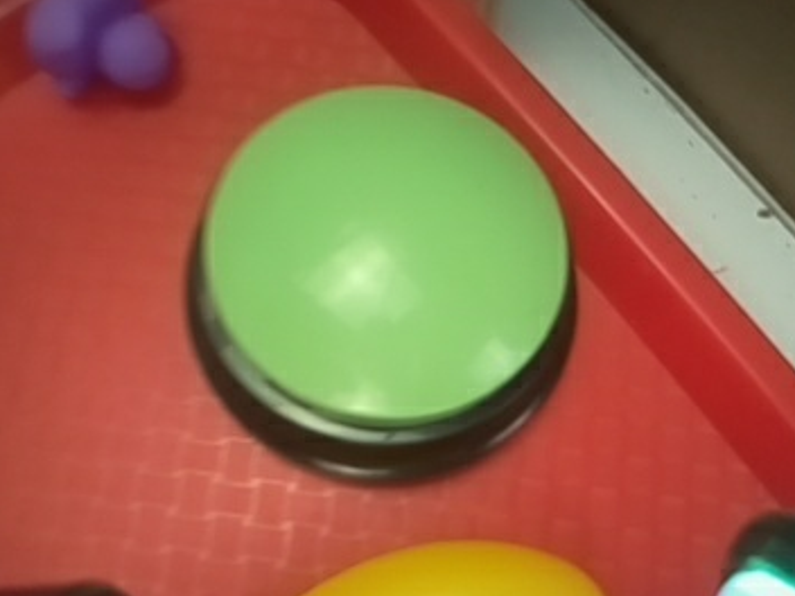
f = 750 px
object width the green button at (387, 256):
6.8 cm
